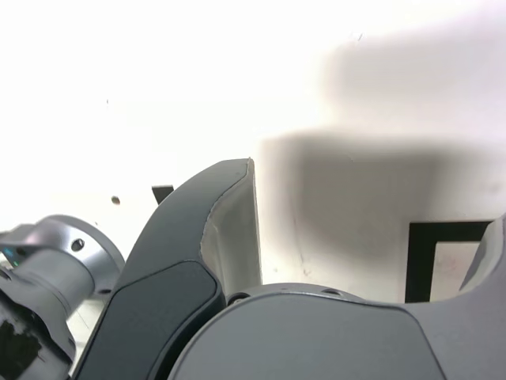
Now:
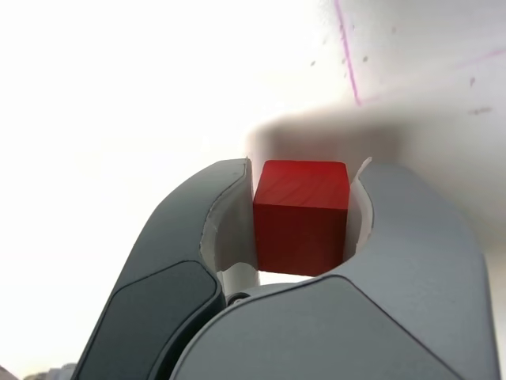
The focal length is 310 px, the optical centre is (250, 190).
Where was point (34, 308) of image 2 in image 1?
[32, 96]
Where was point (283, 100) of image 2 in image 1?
out of view
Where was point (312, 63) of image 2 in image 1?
out of view
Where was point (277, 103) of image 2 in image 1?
out of view
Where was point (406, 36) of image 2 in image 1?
out of view
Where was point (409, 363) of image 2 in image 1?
on the gripper
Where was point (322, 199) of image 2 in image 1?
out of view
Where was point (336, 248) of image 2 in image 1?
out of view
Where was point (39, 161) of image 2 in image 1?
out of view
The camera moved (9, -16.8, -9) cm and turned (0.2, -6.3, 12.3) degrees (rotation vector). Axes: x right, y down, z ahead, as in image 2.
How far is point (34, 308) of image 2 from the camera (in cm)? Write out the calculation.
Match in image 1: (32, 96)
Lens distortion: small
Corrected for the turn = (32, 96) rotated by (-0.2, 6.3, -12.3) degrees = (66, 145)
Disparity in y = 145 − 308 = -163 px
Pixels from centre = 145 − 190 = -45 px
Depth = (focal length × move down − pixels from centre × move ahead) ÷ disparity = (310 × (-16.8) − (-45) × (-9)) ÷ (-163) = (-5208 − 405) ÷ (-163) = -5613 ÷ (-163) = 34.4 cm
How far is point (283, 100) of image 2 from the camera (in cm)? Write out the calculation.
Match in image 1: out of view, so can't triangulate
Estimated depth ≈ 15.2 cm
